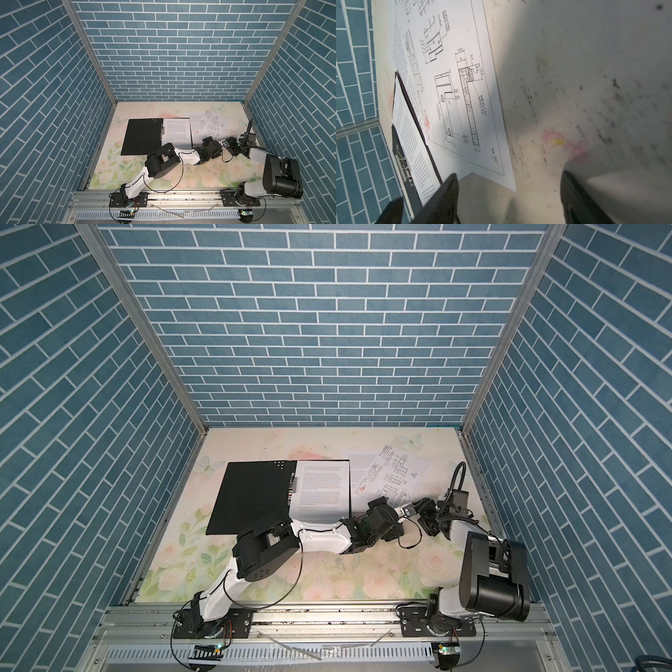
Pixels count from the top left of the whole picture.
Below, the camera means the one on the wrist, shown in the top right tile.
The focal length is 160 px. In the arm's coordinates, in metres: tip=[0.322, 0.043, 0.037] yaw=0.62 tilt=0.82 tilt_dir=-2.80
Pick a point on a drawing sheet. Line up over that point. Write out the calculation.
Drawing sheet: pixel (454, 65)
Spot straight below the gripper: (530, 160)
Offset right in the image ≈ -0.096 m
Offset up in the image ≈ 0.054 m
Image right, in the arm's axes = (cos(yaw), sin(yaw)) = (cos(0.62), sin(0.62)) = (0.814, 0.581)
Image up, in the arm's axes = (-sin(yaw), cos(yaw)) = (-0.581, 0.814)
Move = offset right × image right + offset up × image up = -0.096 × (0.814, 0.581) + 0.054 × (-0.581, 0.814) = (-0.110, -0.012) m
New position = tip + move = (0.322, 0.043) + (-0.110, -0.012) = (0.212, 0.031) m
Distance to move = √((-0.110)² + (-0.012)²) = 0.111 m
Lined up to begin with (within 0.02 m)? 0.111 ≥ 0.02, so no
